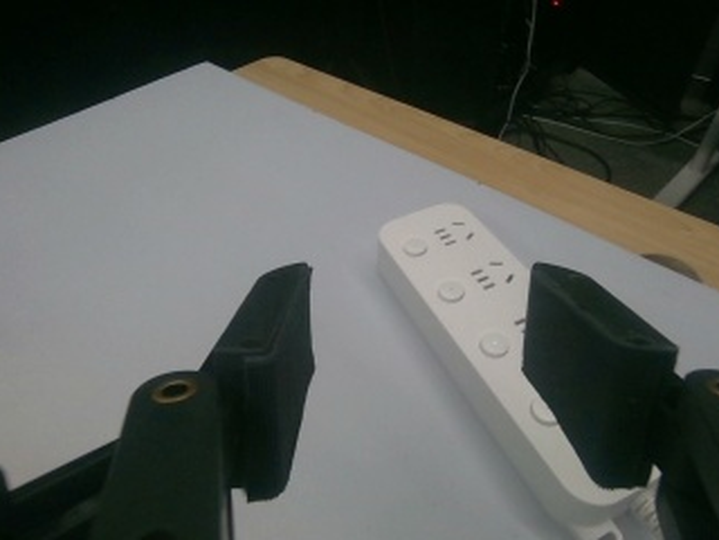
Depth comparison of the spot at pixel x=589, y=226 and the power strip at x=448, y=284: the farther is the spot at pixel x=589, y=226.
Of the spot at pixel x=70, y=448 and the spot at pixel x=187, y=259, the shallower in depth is the spot at pixel x=70, y=448.
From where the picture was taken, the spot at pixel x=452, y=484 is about 9 in away.
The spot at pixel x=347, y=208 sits 15 in from the camera.
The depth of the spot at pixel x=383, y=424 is 10 in.
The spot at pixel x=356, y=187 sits 16 in from the camera.
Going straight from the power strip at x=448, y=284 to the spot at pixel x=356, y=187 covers 6 in.
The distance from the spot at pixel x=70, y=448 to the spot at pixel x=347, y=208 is 10 in.
